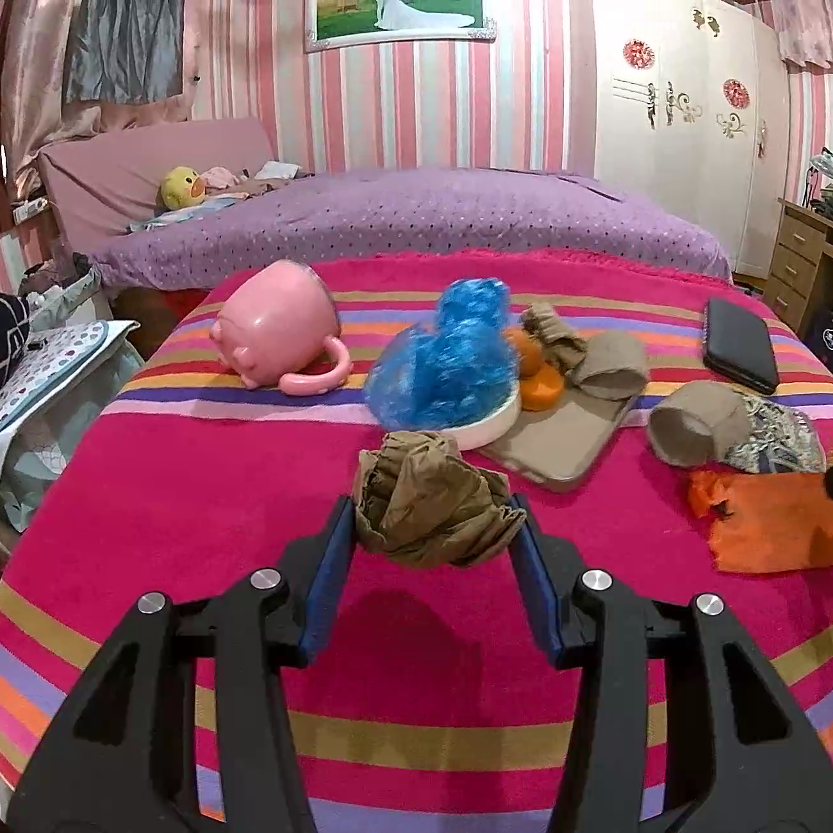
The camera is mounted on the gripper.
[request] If y grows downward from the top of the photo, does the crumpled brown wad at [432, 505] have a bigger y than the pink pig mug at [275, 327]? Return JSON.
[reply] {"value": "yes"}
[request] Which side edge, left or right, would the brown board at [557, 442] leave the frame through if it took the shortest horizontal path out? Return JSON.
[reply] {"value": "right"}
[request] Project the centers of the pink pig mug at [275, 327] and the crumpled brown wad at [432, 505] onto the image's horizontal axis. Which end of the resulting interval, right or left, comes from the crumpled brown wad at [432, 505]? Return JSON.
[reply] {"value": "right"}
[request] Suppose the pink pig mug at [275, 327] moved straight down the image without any sideways drift. Would it end up in the left half of the frame? Return JSON.
[reply] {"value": "yes"}
